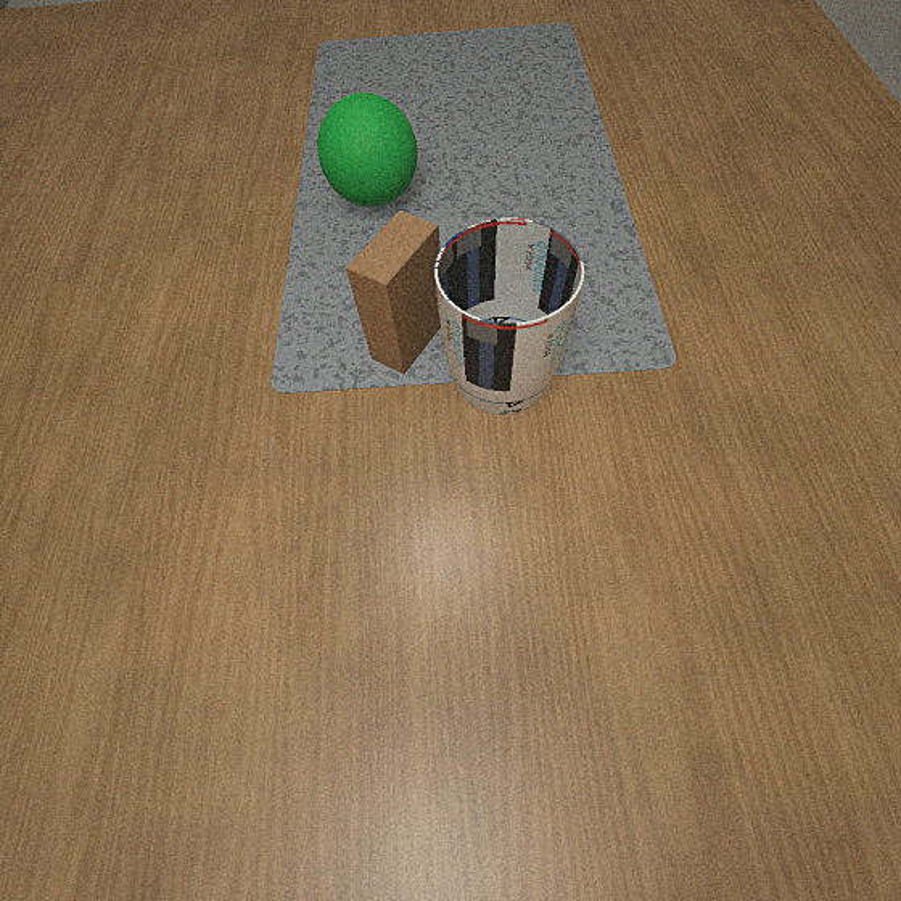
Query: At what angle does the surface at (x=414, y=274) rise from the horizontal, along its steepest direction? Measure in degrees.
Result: 90
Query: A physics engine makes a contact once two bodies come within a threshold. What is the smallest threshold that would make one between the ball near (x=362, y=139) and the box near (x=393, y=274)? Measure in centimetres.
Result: 8.0
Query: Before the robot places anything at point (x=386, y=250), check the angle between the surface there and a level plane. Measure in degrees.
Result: 0
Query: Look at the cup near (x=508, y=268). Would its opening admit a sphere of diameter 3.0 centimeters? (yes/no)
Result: Yes.
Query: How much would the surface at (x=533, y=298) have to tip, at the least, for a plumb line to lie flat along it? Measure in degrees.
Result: 4
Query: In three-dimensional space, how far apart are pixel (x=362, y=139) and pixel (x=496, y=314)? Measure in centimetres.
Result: 14.0
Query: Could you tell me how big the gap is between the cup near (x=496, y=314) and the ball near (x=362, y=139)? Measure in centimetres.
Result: 11.7
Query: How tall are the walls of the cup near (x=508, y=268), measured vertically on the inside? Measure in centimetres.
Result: 7.6
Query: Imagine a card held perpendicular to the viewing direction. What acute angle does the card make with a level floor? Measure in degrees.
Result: 28
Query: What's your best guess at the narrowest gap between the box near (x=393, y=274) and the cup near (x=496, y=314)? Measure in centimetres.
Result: 1.6
